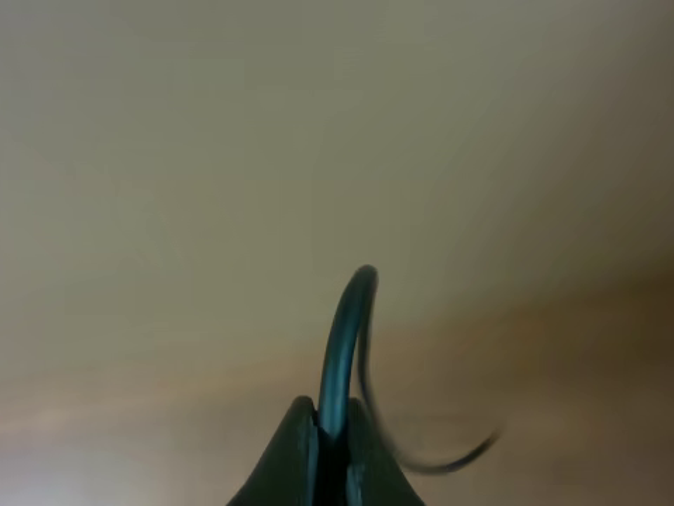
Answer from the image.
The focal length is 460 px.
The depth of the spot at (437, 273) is 56.1 centimetres.
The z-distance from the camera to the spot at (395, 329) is 58.9 centimetres.
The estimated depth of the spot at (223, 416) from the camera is 52.7 centimetres.
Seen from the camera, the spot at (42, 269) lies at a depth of 45.1 centimetres.
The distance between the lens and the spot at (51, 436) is 52.8 centimetres.
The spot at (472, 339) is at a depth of 56.9 centimetres.
